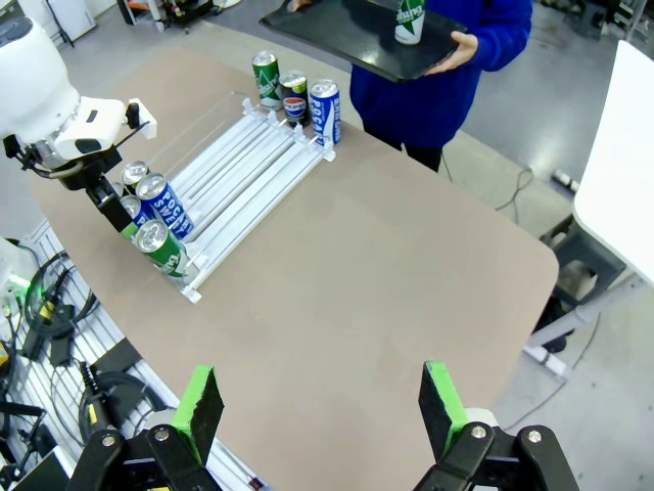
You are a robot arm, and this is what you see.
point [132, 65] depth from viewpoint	2367 millimetres
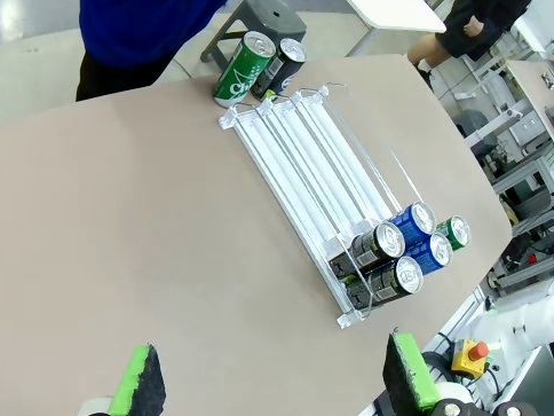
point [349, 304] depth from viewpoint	620 millimetres
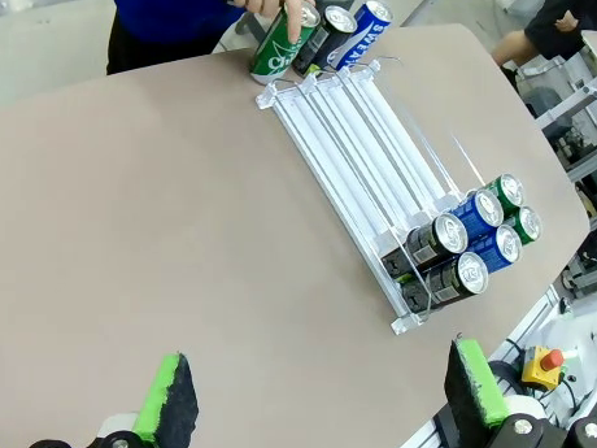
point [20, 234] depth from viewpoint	439 millimetres
